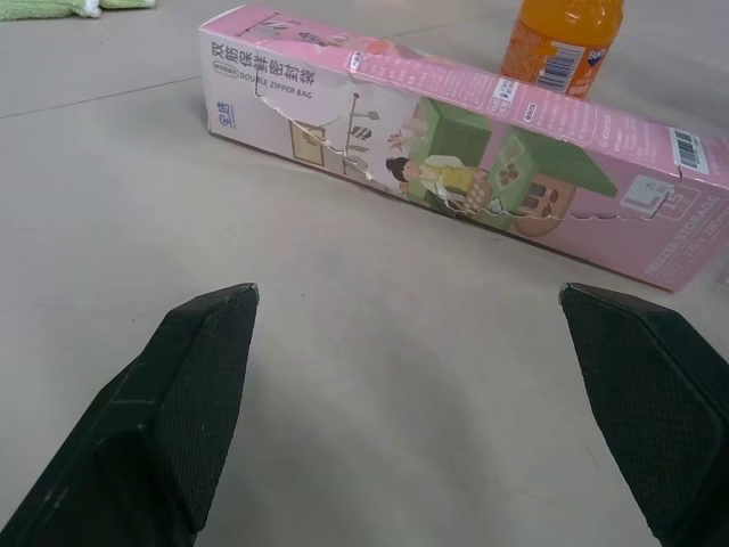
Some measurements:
- What's the 3D distance the surface at x=632, y=274 to the surface at x=691, y=163? Measure in inches. Just the number.
= 2.1
- What's the 3D distance the carton at x=457, y=147 to the surface at x=633, y=272? Measure in inches. Just the number.
= 4.0
- What's the 3D distance the surface at x=342, y=270 to the surface at x=379, y=516? Measure in inches. Just the number.
= 4.0
